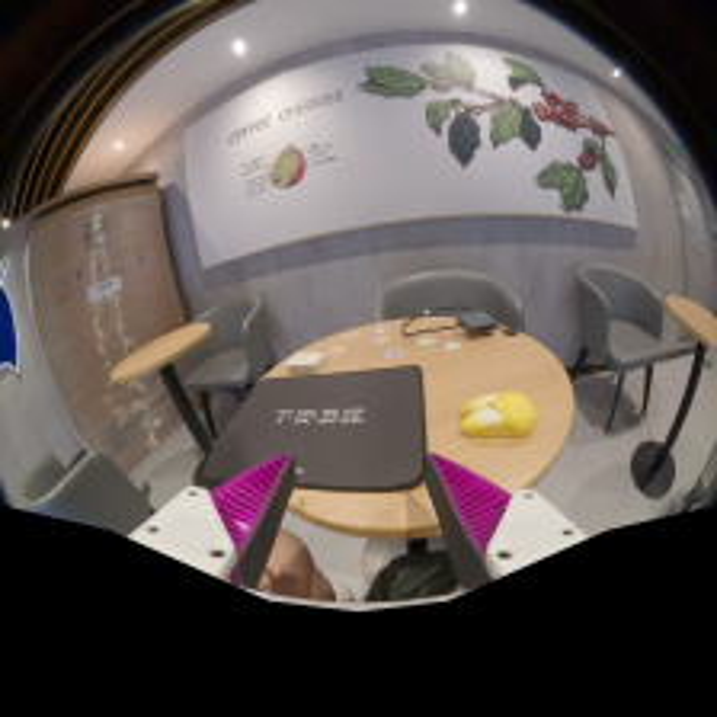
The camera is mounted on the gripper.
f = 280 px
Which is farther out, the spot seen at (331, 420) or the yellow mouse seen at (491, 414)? the spot seen at (331, 420)
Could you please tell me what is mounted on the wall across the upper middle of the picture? A coffee cherry mural
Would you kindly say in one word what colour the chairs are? Grey
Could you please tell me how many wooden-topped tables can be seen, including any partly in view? Three tables
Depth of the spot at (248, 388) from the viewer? around 215.0 centimetres
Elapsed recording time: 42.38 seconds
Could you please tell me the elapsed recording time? The elapsed recording time is 42.38 seconds.
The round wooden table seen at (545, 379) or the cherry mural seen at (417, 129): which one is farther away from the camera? the cherry mural
